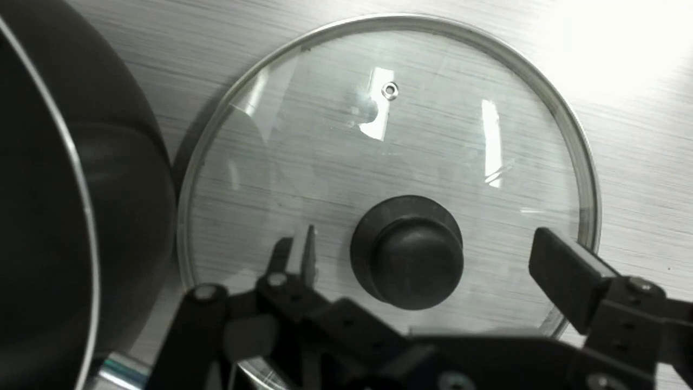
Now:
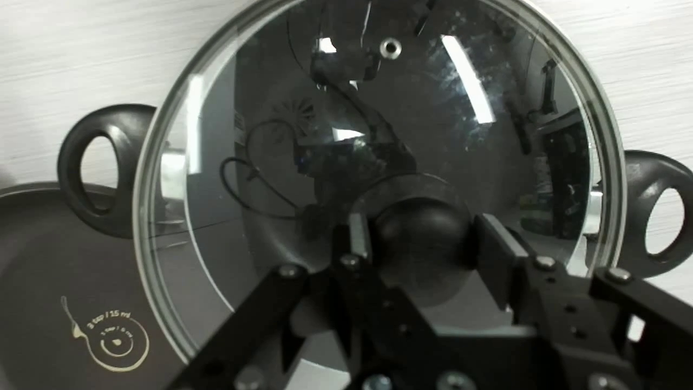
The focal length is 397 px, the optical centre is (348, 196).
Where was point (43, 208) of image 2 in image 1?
out of view
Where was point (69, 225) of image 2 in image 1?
out of view
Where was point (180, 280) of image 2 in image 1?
out of view
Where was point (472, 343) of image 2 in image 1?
on the gripper
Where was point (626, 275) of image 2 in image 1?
on the gripper
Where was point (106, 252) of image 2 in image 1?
out of view
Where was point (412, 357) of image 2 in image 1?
on the gripper
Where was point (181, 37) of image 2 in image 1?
out of view
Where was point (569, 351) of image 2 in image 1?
on the gripper
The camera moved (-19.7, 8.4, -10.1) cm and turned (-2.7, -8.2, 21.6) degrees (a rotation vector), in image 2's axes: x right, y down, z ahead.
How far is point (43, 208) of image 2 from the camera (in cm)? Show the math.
In image 1: out of view, so can't triangulate
Depth ≈ 33.6 cm
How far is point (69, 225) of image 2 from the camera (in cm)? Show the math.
In image 1: out of view, so can't triangulate
Depth ≈ 34.7 cm
